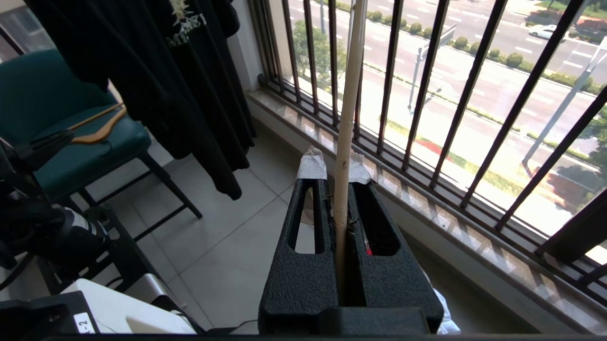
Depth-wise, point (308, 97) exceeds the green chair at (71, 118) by 0.3 meters.
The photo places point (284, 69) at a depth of 1.6 meters.
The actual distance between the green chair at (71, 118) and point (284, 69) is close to 0.9 meters.
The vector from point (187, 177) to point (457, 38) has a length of 1.5 meters.
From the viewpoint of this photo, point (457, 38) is 0.8 meters away.
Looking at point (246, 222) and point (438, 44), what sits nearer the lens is point (438, 44).
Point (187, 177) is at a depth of 1.8 meters.
